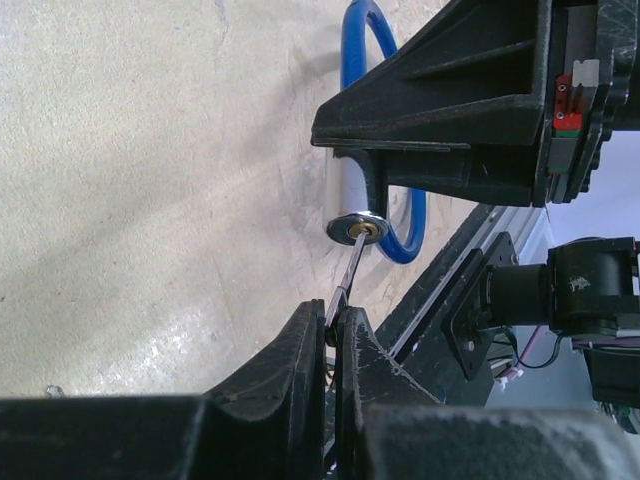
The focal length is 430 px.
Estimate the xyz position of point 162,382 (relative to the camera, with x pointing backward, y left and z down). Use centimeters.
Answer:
(-20.1, 7.1, 6.5)

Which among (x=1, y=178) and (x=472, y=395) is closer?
(x=1, y=178)

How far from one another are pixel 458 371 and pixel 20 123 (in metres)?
0.367

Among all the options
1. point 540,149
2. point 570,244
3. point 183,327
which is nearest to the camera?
point 540,149

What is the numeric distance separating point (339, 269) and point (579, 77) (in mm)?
203

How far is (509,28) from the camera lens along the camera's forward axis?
0.144 metres

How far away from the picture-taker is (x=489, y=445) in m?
0.030

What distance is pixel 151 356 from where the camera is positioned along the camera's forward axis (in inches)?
7.82

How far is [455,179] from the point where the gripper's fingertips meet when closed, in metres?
0.074

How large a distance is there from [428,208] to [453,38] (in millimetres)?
255

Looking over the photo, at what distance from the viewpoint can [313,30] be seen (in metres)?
0.306

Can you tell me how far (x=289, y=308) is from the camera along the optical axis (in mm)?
261

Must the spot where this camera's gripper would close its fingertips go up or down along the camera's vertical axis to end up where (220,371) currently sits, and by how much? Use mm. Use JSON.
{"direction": "down", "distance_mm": 41}

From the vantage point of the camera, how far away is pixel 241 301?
0.777 feet

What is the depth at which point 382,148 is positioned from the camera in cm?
15.8

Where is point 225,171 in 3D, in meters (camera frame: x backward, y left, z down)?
(-0.239, 0.050, -0.037)

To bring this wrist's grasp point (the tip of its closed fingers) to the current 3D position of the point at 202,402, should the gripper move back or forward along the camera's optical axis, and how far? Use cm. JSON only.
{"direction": "back", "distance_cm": 11.2}

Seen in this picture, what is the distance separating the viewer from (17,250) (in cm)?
16.8

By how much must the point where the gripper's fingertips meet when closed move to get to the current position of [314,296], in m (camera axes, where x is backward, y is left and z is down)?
(-0.129, 0.008, 0.011)

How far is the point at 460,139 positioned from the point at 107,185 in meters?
0.149

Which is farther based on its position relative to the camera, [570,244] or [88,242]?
[570,244]

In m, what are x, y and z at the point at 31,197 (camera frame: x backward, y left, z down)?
(-0.173, 0.110, -0.016)

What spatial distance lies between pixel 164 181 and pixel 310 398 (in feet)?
0.524

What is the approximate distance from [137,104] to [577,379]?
2.497ft

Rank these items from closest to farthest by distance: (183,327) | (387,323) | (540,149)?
(540,149) < (183,327) < (387,323)

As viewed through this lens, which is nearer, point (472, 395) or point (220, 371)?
point (220, 371)

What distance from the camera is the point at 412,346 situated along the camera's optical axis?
0.348 meters
